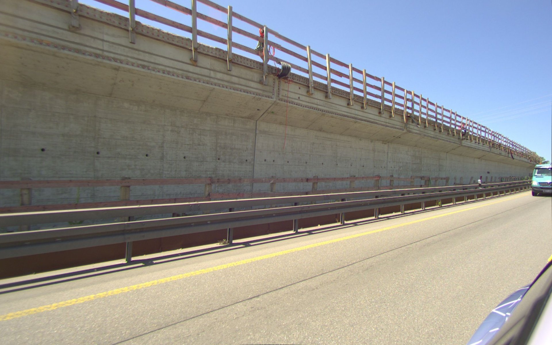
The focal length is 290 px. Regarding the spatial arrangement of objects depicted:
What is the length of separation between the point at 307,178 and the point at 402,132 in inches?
360

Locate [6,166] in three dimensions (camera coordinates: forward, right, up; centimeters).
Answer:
(629, -586, 6)

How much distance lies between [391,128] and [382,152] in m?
1.74

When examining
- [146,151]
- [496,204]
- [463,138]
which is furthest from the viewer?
[463,138]

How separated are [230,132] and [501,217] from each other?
9.63 metres

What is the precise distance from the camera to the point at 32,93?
655 cm

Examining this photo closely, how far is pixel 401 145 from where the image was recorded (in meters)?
18.2

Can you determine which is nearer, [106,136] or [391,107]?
[106,136]

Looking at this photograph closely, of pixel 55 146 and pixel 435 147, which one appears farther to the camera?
pixel 435 147

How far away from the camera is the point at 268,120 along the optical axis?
1101cm

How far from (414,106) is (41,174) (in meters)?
17.2

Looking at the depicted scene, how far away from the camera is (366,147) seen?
15586mm

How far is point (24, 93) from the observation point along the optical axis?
21.1 ft

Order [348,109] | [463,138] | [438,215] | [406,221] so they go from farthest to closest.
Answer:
[463,138], [348,109], [438,215], [406,221]

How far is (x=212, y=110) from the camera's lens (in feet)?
30.8

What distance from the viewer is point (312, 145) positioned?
41.7ft

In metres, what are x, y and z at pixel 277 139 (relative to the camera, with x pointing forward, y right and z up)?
(11.35, 0.22, 1.14)

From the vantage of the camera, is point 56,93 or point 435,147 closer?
point 56,93

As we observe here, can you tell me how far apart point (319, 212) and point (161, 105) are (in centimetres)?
545

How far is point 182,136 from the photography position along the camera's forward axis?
884 centimetres

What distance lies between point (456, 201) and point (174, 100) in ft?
48.5

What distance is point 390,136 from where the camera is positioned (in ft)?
54.4

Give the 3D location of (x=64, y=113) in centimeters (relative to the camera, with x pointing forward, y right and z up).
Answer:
(692, -504, 130)
